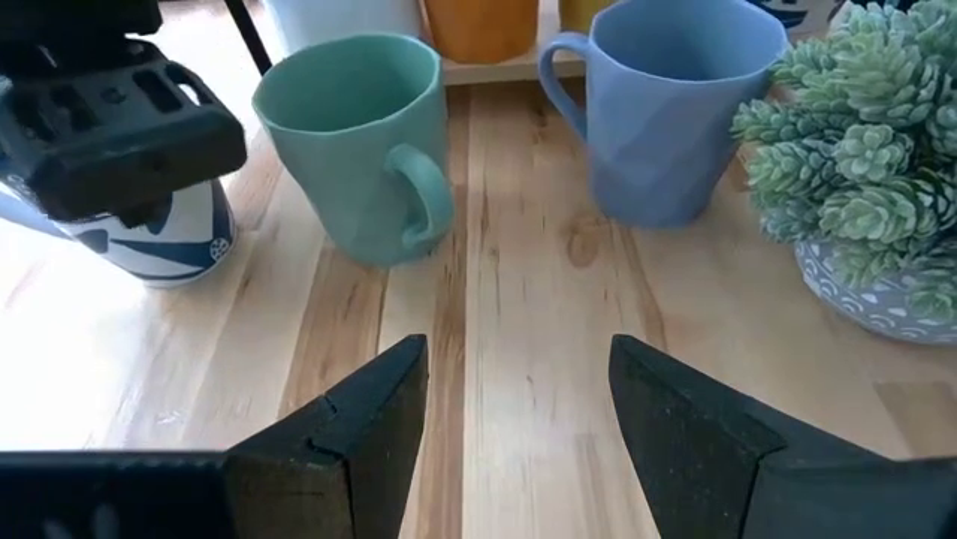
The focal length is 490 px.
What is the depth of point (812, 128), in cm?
19.1
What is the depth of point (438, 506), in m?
0.197
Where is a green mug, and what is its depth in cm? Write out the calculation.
Location: (350, 98)
Edge pixels: (342, 39), (368, 262)
Size in the image = √((368 − 342)² + (262 − 39)²) = 225 px
True size ≈ 11.9 cm
Distance from the camera = focal length × true size ÷ size in the image = 490 × 11.9 ÷ 225 = 25.9 cm
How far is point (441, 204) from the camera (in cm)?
21.3
